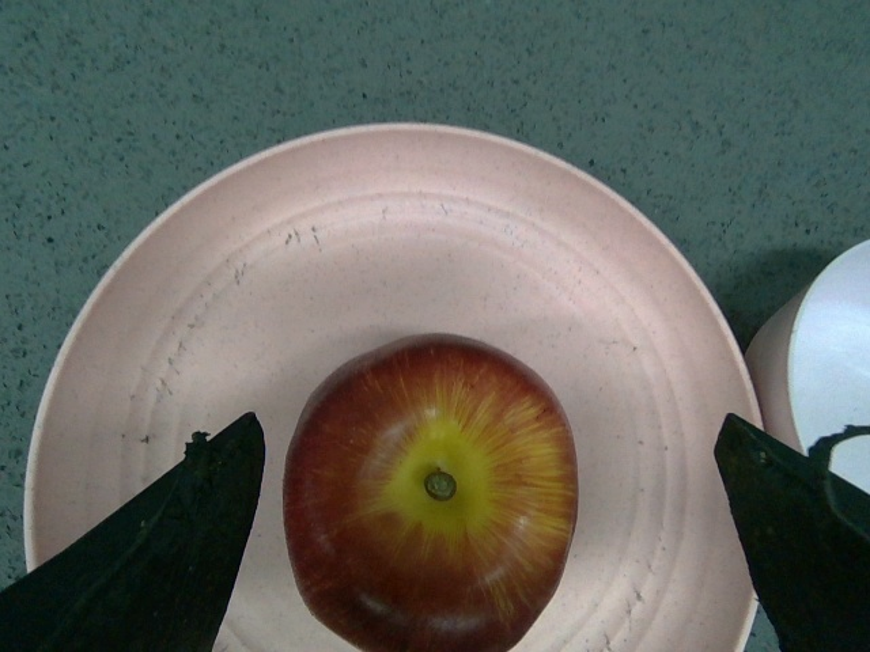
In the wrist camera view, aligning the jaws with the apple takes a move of 0.4 in left and 0.7 in down.
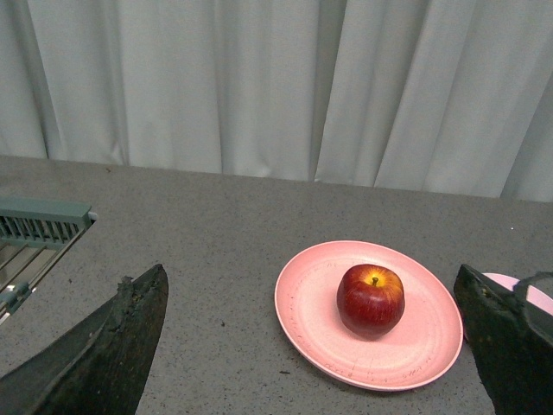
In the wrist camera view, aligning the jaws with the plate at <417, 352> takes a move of 6.1 in right and 10.8 in down.
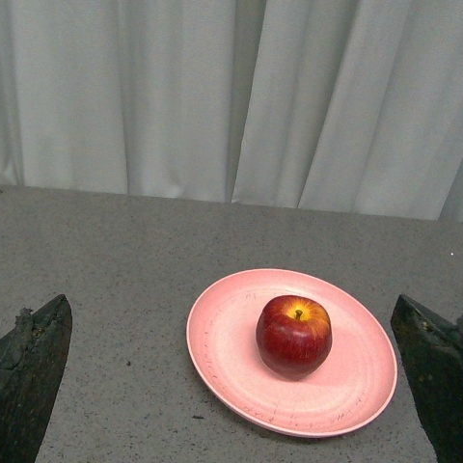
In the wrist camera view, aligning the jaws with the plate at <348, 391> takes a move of 6.0 in right and 10.7 in down.
